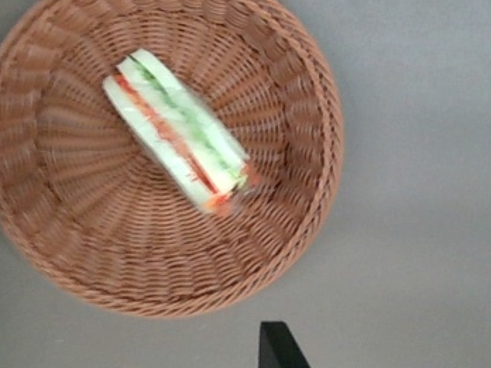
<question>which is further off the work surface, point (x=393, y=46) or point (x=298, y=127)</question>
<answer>point (x=298, y=127)</answer>
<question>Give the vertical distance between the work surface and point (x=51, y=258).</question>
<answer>5 cm</answer>
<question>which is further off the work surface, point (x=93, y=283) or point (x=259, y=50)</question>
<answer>point (x=93, y=283)</answer>
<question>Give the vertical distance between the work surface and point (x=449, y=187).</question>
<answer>0 cm</answer>
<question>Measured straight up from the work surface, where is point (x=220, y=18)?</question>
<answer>2 cm</answer>
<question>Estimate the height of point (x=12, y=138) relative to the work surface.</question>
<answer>3 cm</answer>
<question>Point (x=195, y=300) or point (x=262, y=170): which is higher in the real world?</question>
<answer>point (x=195, y=300)</answer>
